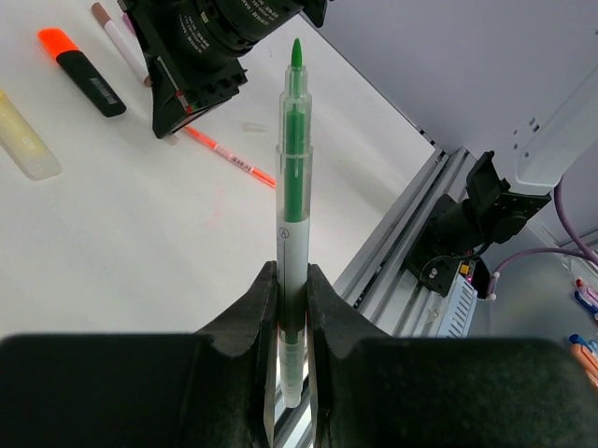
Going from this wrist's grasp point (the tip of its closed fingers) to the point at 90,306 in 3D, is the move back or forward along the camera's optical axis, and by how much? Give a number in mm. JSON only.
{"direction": "forward", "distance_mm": 114}

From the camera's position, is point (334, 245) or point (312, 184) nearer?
point (334, 245)

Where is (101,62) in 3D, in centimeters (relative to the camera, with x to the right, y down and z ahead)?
(-21.3, -17.8, 38.6)

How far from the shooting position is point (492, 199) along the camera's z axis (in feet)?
1.36

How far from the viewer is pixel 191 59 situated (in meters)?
0.29

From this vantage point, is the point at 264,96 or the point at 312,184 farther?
the point at 264,96

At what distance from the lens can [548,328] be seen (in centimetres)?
55.5

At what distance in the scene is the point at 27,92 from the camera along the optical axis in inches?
12.80

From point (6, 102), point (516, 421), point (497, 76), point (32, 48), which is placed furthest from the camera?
point (497, 76)

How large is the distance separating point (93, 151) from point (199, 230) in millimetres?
118

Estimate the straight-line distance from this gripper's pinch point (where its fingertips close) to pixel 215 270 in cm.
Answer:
19.5

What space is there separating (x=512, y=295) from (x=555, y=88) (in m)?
0.37

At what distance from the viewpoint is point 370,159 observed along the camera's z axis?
55.3 centimetres

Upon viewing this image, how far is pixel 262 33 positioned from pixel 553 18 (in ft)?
1.86

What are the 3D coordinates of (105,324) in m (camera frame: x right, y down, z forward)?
(-0.142, 0.070, 0.262)

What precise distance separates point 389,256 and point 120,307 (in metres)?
0.32

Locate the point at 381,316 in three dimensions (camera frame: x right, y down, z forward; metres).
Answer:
(0.090, 0.099, 0.402)

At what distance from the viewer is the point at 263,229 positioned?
0.38m

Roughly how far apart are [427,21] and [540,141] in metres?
0.43

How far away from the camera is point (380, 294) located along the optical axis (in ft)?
1.37

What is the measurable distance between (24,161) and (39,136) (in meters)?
0.03

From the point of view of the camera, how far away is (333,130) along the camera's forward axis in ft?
1.77

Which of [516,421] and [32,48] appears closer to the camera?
[516,421]

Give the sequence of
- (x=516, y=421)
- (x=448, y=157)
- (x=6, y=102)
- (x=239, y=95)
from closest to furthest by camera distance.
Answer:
1. (x=516, y=421)
2. (x=6, y=102)
3. (x=239, y=95)
4. (x=448, y=157)

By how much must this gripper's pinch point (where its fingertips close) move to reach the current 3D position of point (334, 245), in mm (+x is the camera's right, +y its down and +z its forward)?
(41, 1, 271)

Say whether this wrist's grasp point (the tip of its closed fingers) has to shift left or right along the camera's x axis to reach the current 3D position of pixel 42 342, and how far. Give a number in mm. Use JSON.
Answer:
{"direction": "left", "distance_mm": 23}

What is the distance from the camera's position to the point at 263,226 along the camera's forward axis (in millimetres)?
382
